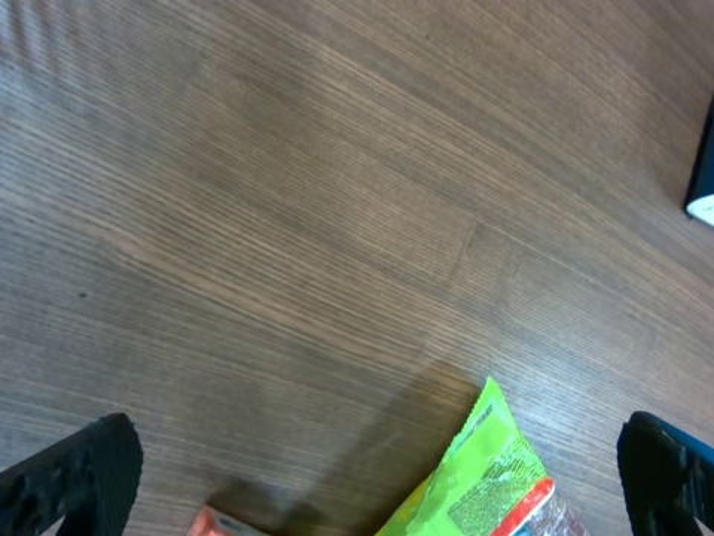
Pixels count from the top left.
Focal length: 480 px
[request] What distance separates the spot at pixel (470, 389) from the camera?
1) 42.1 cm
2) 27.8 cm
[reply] 2
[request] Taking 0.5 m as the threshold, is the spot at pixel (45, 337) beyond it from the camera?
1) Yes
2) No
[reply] 2
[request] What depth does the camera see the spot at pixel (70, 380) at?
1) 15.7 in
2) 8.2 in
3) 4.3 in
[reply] 2
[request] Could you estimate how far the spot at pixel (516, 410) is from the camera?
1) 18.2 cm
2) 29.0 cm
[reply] 2
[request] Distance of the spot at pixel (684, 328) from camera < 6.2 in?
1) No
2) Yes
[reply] 1
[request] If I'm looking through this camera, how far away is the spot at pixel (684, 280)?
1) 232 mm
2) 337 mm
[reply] 2
